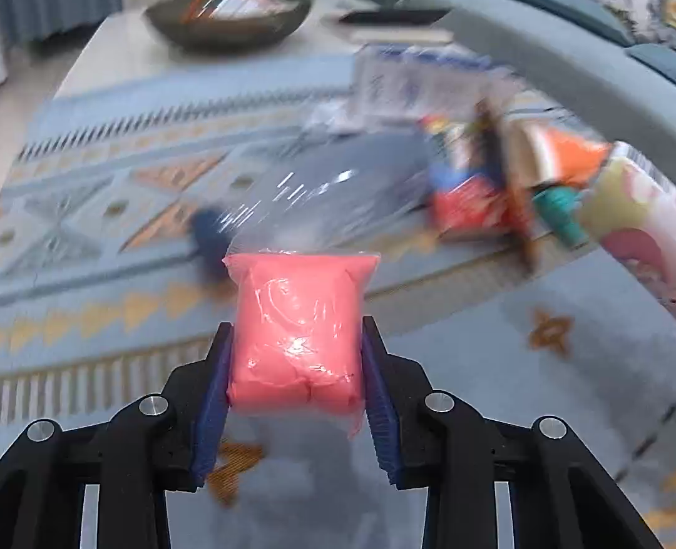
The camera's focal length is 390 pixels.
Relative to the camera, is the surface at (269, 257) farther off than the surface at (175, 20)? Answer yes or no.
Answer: no
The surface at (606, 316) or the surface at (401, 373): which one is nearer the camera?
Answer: the surface at (401, 373)
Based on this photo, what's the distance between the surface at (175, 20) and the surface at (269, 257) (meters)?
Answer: approximately 0.443 metres
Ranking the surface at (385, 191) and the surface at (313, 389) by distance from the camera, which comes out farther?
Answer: the surface at (385, 191)
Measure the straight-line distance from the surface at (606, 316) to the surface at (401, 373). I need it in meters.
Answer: approximately 0.220 metres
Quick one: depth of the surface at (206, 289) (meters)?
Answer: approximately 0.213 metres
